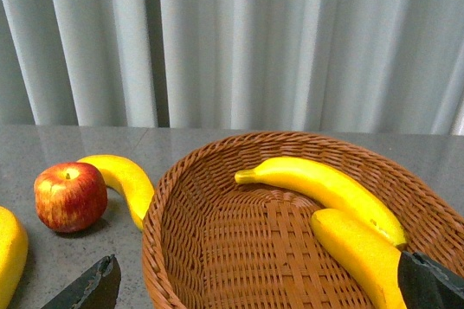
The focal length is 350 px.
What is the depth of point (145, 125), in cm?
64.6
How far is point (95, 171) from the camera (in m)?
0.372
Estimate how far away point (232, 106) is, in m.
0.627
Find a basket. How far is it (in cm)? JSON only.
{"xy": [246, 288], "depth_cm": 28.6}
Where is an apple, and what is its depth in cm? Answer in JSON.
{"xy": [70, 189], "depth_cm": 33.9}
